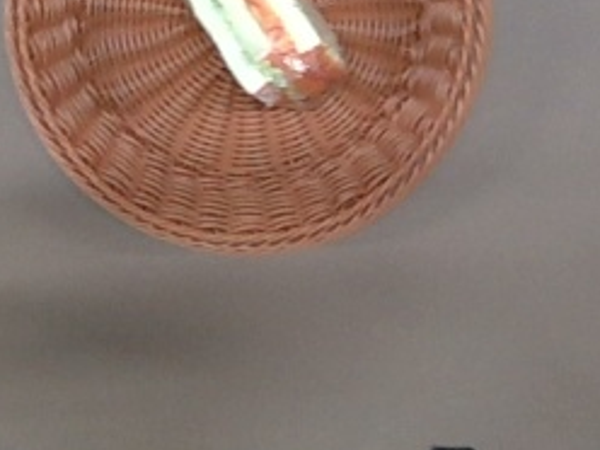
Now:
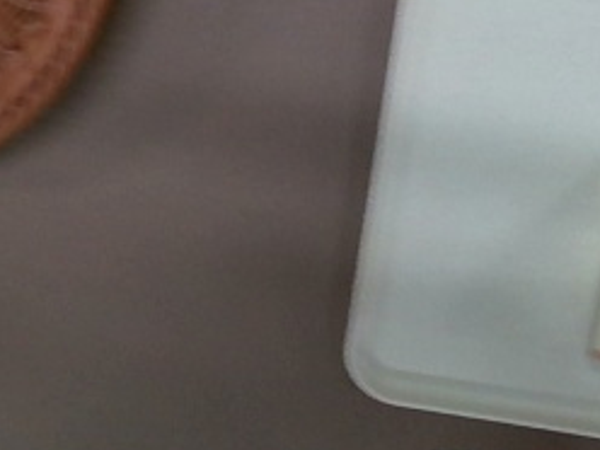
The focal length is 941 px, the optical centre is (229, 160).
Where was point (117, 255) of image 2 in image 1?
[476, 278]
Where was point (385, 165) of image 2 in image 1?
out of view
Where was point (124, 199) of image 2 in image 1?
[477, 228]
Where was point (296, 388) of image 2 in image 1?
out of view
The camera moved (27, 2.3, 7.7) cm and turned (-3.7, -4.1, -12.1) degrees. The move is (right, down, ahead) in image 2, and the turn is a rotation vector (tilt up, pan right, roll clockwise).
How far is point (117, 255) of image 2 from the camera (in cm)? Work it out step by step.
Same point in image 1: (476, 278)
Lens distortion: small
Without the rotation = (476, 278) rotated by (3.7, 4.1, 12.1) degrees = (522, 276)
Disparity in x = 522 - 117 = 405 px
Pixels from centre = 522 - 229 = 293 px
Depth = (focal length * move right - pixels from centre * move ahead) / disparity = (941 * 27 - 293 * 7.7) / 405 = (25407 - 2256.1) / 405 = 23150.9 / 405 = 57.2 cm
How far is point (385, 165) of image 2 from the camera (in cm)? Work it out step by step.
Same point in image 1: out of view, so can't triangulate
Depth by eye ~ 53.0 cm
